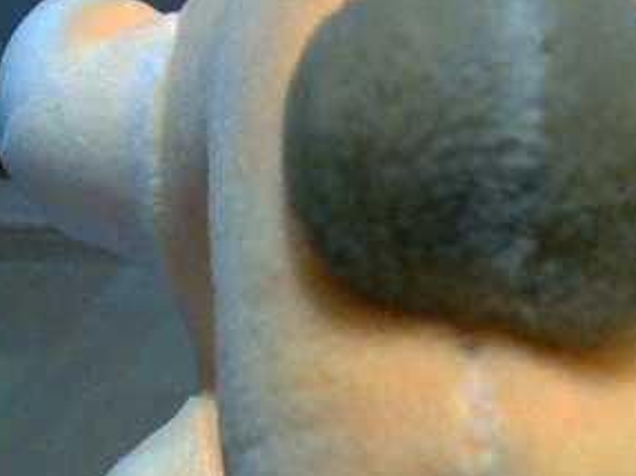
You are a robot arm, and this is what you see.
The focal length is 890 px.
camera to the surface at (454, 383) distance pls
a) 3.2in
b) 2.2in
b)
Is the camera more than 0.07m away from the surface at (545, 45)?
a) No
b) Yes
a)
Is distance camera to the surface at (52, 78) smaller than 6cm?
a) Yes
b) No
b)
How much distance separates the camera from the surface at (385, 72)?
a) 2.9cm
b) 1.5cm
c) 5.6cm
c)
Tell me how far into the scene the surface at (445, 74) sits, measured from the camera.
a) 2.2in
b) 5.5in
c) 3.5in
a)
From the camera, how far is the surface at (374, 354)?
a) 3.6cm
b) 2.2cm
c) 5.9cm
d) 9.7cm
c)
